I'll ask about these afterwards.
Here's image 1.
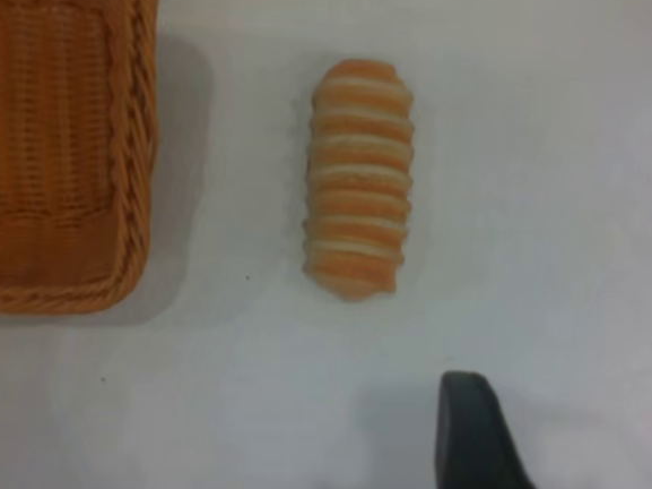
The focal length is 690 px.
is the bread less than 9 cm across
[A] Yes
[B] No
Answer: A
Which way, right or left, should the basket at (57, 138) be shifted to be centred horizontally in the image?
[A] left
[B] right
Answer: B
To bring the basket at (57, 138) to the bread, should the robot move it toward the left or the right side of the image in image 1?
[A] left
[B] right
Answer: B
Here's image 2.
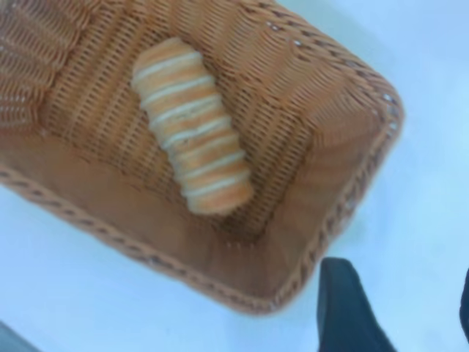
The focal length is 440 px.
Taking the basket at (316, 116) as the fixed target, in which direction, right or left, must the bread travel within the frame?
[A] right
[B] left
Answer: A
